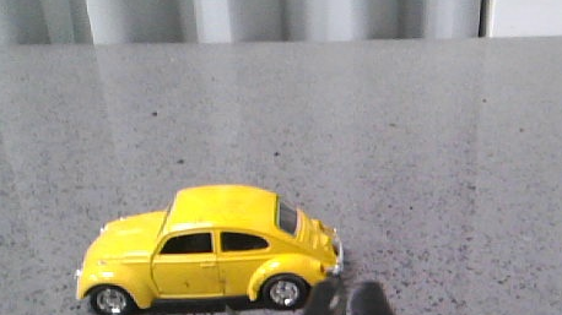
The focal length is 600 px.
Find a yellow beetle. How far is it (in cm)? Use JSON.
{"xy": [225, 239], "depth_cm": 23.9}
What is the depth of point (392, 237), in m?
0.297
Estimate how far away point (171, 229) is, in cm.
24.0
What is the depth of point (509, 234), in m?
0.298
